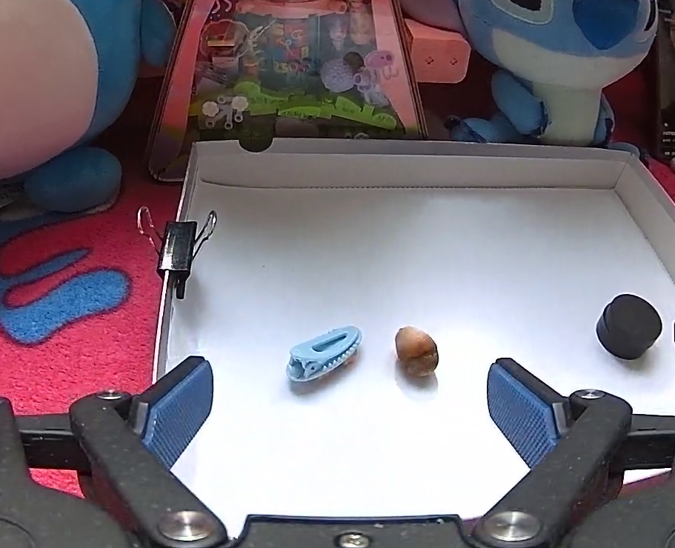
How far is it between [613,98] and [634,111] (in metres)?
0.025

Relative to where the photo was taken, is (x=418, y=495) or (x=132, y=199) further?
(x=132, y=199)

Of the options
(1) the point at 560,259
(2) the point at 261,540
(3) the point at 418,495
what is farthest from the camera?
(1) the point at 560,259

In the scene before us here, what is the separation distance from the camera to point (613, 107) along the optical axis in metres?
0.417

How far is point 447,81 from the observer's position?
0.341 m

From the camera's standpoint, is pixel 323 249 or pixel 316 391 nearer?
pixel 316 391

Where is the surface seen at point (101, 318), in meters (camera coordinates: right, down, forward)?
(-0.117, 0.023, 0.255)

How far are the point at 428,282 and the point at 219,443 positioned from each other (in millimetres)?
138

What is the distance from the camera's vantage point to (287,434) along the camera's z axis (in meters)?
0.223

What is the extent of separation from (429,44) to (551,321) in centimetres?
18.5

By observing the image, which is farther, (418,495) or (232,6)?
(232,6)

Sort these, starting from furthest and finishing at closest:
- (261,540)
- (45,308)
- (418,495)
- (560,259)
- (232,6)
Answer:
(560,259) → (232,6) → (45,308) → (418,495) → (261,540)

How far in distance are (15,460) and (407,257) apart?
0.249 m

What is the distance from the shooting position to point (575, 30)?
0.282 meters

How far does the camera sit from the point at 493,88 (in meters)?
0.348

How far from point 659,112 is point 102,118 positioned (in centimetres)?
42.8

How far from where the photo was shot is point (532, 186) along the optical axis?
35.5cm

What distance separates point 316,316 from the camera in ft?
0.877

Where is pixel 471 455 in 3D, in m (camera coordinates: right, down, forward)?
(0.057, 0.079, 0.223)

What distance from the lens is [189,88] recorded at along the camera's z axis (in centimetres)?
30.0

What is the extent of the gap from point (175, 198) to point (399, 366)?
172mm

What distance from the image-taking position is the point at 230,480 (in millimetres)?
206

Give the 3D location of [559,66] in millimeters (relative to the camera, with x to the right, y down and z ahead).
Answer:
(137, -127, 306)
